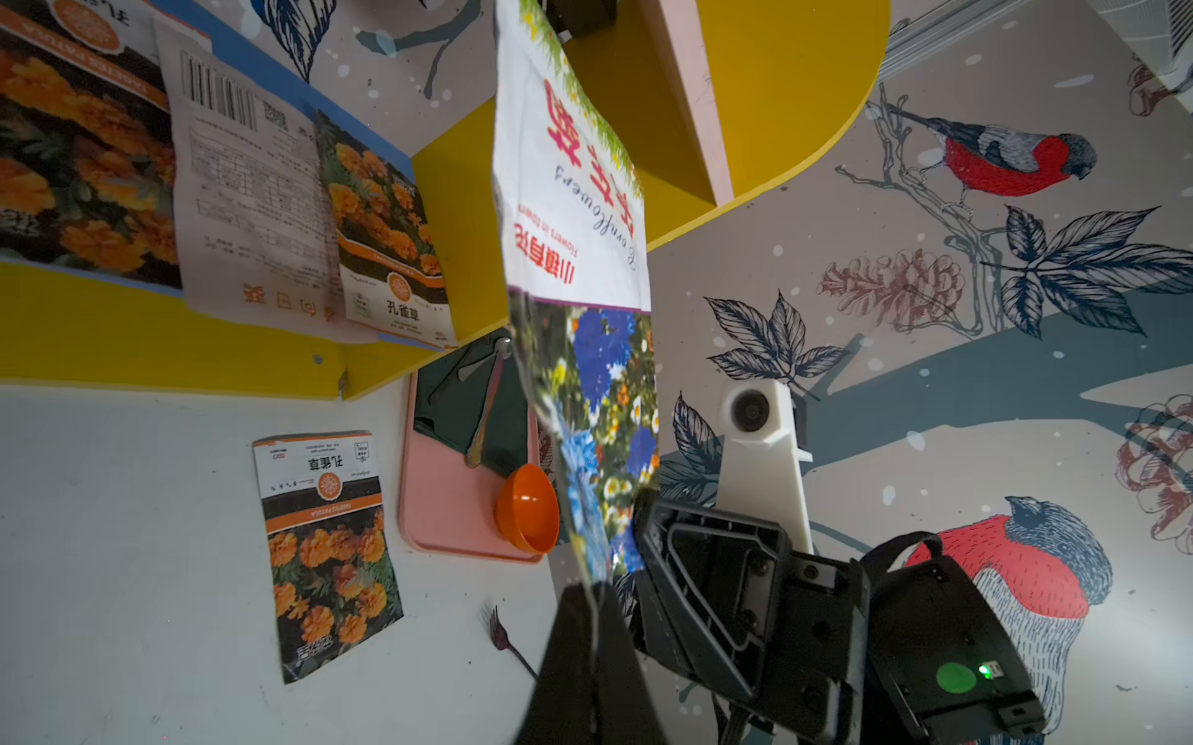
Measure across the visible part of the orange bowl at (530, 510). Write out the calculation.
True span ≈ 11.0 cm
Edges: (519, 549), (541, 469)
Span in pixels = √((541 - 519)² + (549 - 469)²) = 83 px
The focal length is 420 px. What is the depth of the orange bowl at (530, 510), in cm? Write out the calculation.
Distance = focal length · true span / span in pixels = 420 · 11.0 / 83 = 55.7 cm
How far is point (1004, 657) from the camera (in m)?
0.185
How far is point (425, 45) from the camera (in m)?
0.498
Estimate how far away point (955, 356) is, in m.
0.550
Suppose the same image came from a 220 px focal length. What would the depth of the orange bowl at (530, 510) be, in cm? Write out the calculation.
Distance = focal length · true span / span in pixels = 220 · 11.0 / 83 = 29.2 cm
